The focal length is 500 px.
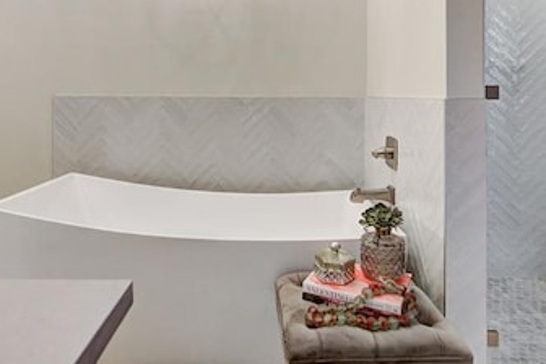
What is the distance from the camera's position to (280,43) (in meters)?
2.87

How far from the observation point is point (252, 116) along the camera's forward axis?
2.90 metres

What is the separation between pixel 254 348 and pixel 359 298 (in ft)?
2.12

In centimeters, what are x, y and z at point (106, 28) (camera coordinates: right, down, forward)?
(-99, -91, 281)

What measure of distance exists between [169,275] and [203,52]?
4.64 feet

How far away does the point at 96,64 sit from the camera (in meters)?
2.84

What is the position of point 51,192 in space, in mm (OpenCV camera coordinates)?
(-1137, 51, 2498)

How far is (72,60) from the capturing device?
283cm

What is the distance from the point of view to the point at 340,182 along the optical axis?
9.81ft

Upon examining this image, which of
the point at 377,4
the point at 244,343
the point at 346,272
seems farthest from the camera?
the point at 377,4

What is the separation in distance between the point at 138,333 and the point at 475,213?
53.5 inches

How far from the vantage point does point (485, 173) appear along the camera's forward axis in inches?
70.8

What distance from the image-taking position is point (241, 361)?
211 centimetres

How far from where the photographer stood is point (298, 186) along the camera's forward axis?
2.97 metres

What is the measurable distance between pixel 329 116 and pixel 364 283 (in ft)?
4.43

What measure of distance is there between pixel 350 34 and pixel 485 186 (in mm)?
1417

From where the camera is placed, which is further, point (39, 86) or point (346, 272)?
point (39, 86)

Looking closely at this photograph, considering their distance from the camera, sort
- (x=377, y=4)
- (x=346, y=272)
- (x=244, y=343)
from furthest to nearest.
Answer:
(x=377, y=4), (x=244, y=343), (x=346, y=272)

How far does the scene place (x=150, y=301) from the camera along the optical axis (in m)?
2.02

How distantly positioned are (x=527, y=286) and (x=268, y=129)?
1.48 metres

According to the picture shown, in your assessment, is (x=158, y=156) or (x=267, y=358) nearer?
(x=267, y=358)

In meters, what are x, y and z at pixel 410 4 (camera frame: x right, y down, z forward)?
(0.58, -0.76, 2.09)

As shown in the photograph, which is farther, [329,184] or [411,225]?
[329,184]
